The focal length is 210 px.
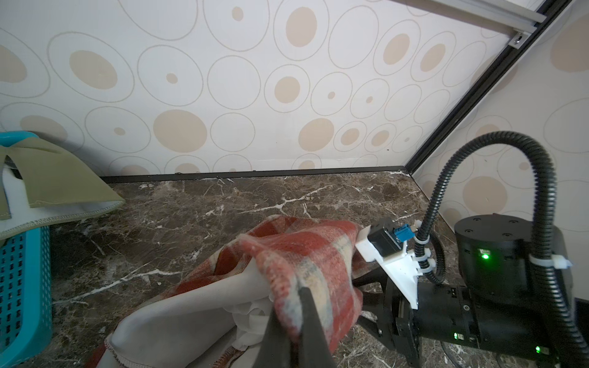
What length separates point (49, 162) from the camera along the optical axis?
1.011 feet

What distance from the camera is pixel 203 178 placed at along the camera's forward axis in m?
0.512

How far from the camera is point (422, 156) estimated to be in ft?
2.424

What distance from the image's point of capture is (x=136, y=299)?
0.335 metres

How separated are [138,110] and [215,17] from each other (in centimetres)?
22.3

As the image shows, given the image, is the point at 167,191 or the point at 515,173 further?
the point at 515,173

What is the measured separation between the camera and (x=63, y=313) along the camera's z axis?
11.98 inches

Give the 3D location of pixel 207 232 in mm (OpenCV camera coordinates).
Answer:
(-178, 94, 430)

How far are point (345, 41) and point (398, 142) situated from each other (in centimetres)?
39.5

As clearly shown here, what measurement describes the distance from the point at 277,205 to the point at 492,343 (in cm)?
40.2

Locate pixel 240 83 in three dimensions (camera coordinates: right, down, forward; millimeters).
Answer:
(-105, -190, 418)

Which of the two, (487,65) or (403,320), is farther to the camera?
(487,65)

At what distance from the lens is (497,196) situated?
565 mm

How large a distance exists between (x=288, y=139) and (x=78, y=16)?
41.0 centimetres

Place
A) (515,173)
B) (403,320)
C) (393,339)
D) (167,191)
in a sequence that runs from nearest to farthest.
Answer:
1. (403,320)
2. (393,339)
3. (167,191)
4. (515,173)

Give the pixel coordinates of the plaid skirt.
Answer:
(318, 264)

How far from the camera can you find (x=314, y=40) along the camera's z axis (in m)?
0.394

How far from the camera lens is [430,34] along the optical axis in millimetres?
443
